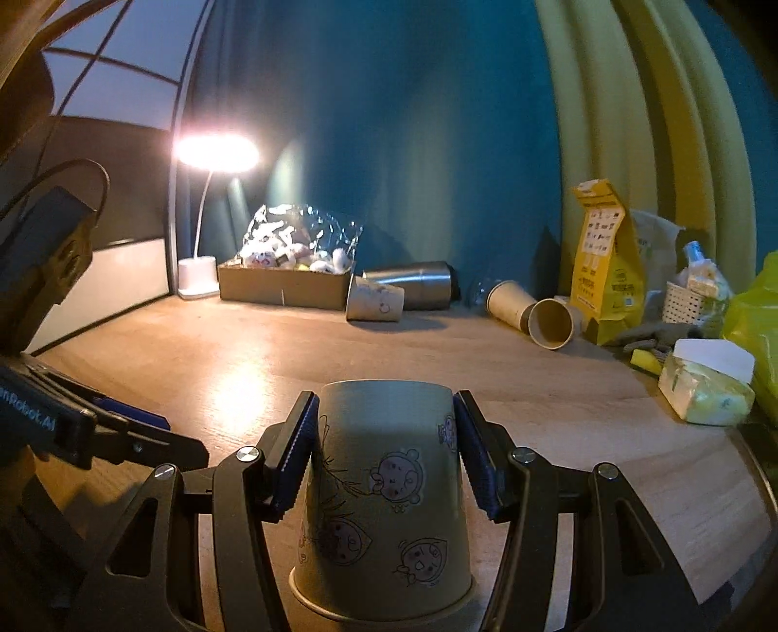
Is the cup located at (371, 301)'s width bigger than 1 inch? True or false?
true
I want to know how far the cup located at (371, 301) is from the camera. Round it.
Approximately 0.46 metres.
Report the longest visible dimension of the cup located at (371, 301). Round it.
It's 0.09 metres long.
